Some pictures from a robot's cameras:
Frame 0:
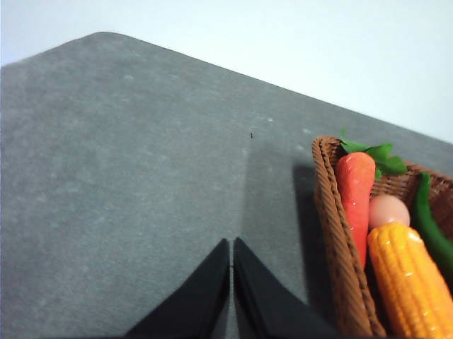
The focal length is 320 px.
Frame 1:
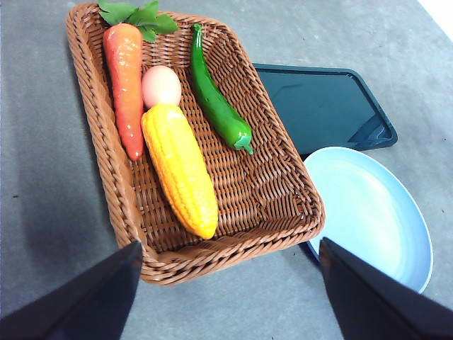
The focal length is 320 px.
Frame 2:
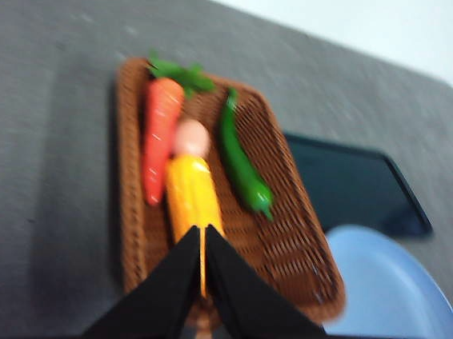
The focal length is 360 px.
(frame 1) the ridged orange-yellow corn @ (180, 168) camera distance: 28.8 centimetres
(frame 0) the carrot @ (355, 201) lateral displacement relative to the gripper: right by 12.1 centimetres
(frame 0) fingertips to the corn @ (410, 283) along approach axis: 8.9 centimetres
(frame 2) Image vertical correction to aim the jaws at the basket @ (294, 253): down
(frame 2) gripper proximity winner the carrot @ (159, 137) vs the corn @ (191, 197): the corn
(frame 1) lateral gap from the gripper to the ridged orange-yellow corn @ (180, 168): left by 4.7 centimetres
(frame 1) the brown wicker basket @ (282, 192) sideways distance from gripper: right by 5.4 centimetres
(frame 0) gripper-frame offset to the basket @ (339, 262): right by 7.5 centimetres, then down by 6.9 centimetres, then forward by 8.4 centimetres
